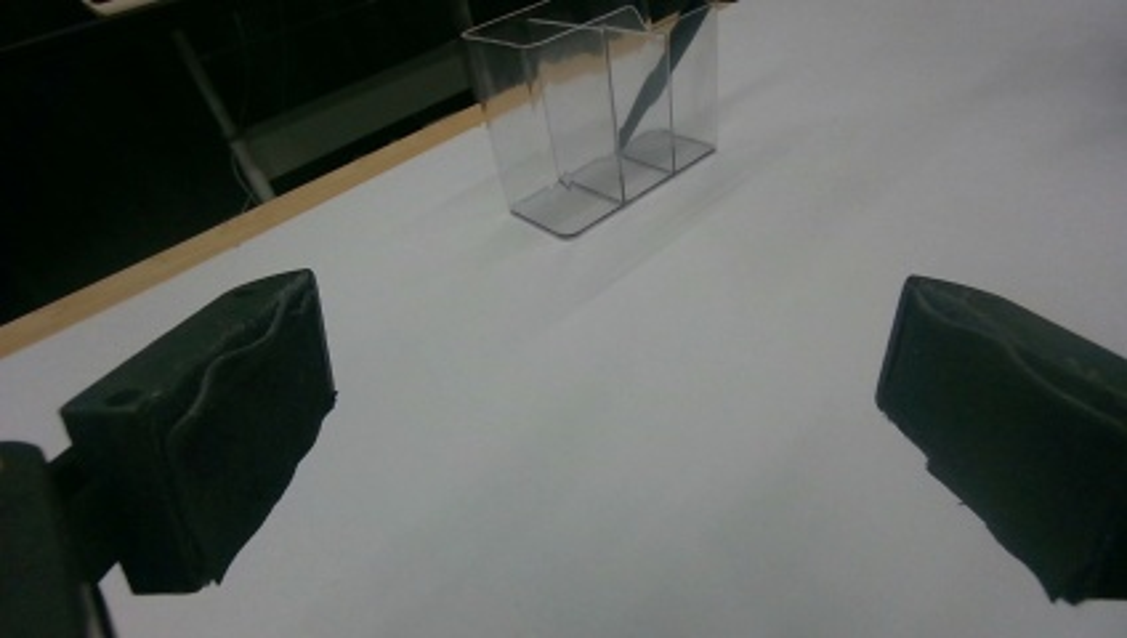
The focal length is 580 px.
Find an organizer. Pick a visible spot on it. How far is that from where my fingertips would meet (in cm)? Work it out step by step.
Where the fingertips would meet: at (589, 294), depth ≈ 10.8 cm
Organizer: at (594, 86), depth ≈ 27.9 cm
Forward = object depth − fingertip depth = 27.9 − 10.8 = 17.1 cm
Right of the fingertips ≈ 1.0 cm
Down from the fingertips ≈ -10.8 cm
Distance = √(forward² + right² + down²) = √(17.1² + 1.0² + (-10.8)²) = 20.2 cm
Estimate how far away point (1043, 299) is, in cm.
22.4
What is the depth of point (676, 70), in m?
0.310
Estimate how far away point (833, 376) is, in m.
0.213
